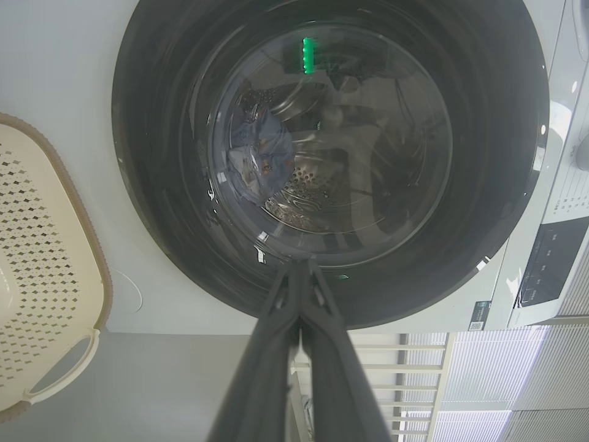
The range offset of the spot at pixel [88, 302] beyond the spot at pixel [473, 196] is 86 millimetres.
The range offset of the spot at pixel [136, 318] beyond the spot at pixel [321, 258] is 110 millimetres.
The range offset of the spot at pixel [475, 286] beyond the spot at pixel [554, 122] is 108 millimetres.
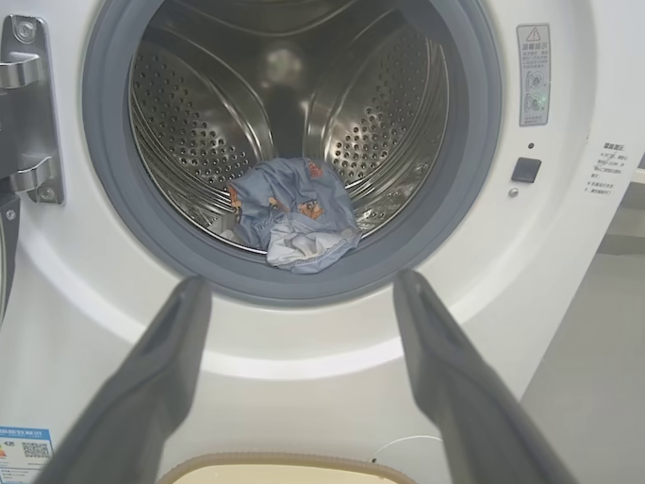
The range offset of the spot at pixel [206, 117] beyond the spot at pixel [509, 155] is 304 millimetres.
